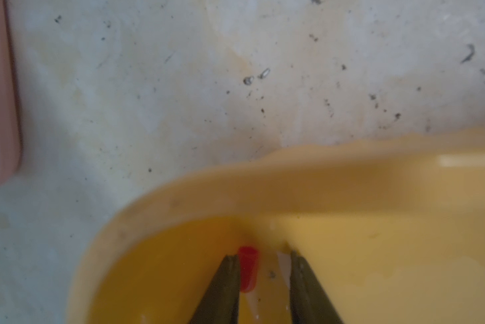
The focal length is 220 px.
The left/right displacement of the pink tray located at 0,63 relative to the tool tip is 14.0 cm to the left.
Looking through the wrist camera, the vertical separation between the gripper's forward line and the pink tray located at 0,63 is 6.6 cm up.
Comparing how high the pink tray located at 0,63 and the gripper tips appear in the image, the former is higher.
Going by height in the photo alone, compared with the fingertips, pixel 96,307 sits lower.
